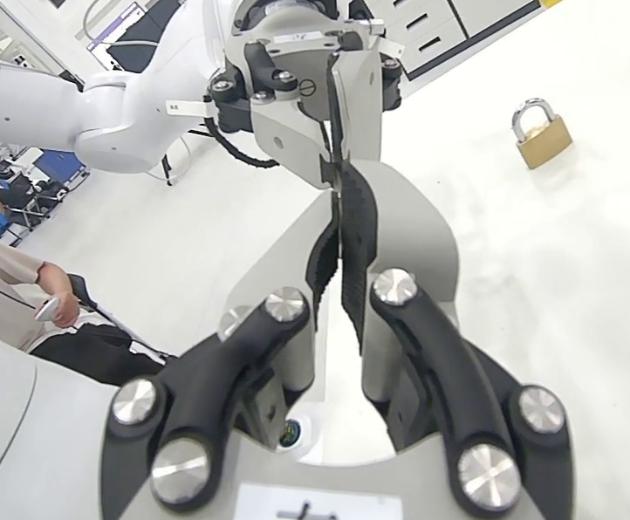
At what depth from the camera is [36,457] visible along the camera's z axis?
340mm

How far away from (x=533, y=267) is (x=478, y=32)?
6.507ft

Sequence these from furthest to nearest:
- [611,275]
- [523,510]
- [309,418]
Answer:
1. [309,418]
2. [611,275]
3. [523,510]

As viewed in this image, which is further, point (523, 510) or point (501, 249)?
point (501, 249)

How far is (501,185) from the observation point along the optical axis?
1.267ft

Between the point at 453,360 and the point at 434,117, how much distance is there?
1.720ft

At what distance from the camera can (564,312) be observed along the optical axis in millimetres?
285

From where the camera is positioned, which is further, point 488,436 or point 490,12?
point 490,12

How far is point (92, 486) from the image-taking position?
34.8 cm

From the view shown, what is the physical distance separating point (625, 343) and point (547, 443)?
238 mm

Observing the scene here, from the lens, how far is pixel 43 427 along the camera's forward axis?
355 mm

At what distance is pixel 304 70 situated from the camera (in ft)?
0.651

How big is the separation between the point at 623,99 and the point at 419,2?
1736 mm

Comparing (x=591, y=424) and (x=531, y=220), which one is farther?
(x=531, y=220)

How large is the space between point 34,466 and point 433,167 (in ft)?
1.525

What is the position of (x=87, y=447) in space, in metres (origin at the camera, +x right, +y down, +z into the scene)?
(-0.185, 0.154, 0.361)

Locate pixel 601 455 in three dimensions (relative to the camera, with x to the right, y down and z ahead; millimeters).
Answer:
(154, 105, 231)

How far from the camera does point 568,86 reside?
15.77 inches

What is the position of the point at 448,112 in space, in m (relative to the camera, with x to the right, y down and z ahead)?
(0.180, -0.192, 0.520)

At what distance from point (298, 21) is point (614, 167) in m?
0.280

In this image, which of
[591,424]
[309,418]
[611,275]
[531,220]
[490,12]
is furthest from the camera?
[490,12]

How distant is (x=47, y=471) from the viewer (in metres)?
0.339

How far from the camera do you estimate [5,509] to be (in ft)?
1.044
